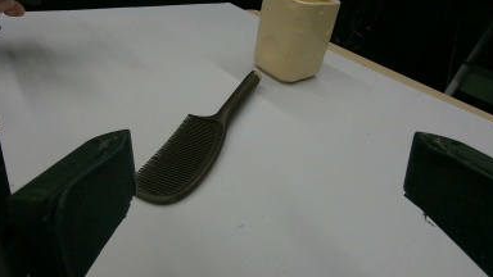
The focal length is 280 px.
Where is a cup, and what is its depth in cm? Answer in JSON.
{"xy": [298, 16], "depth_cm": 33.0}
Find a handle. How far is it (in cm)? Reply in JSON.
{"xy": [238, 98], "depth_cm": 31.3}
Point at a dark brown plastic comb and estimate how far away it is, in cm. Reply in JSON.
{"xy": [173, 172], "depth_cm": 22.6}
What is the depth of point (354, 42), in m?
2.044
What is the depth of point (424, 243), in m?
0.210
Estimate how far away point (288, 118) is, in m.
0.323
